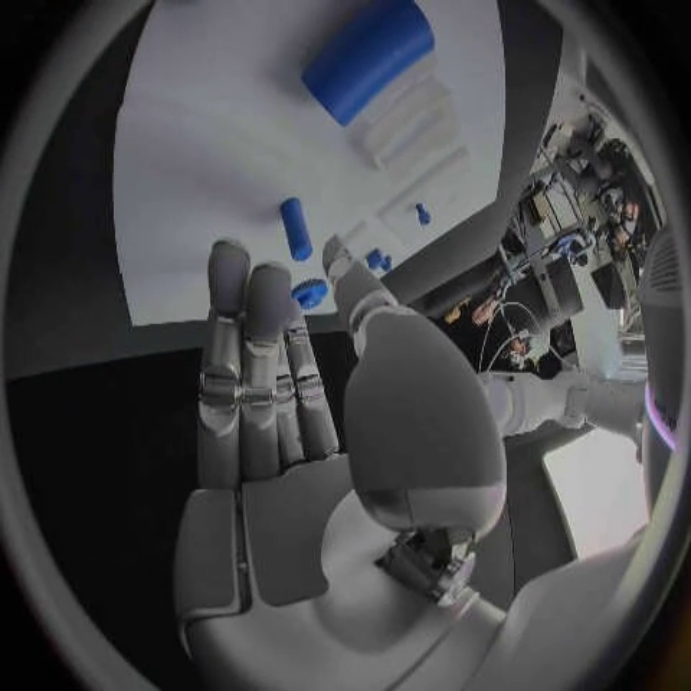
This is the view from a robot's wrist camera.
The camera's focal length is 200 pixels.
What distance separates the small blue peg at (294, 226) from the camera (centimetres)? It's 12.9 centimetres away.
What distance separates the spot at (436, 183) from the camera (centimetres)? It's 16.4 centimetres away.
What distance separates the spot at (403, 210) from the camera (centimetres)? It's 19.3 centimetres away.
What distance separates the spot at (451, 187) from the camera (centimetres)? It's 17.5 centimetres away.
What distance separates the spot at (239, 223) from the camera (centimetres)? It's 13.6 centimetres away.
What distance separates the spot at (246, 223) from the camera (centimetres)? It's 13.9 centimetres away.
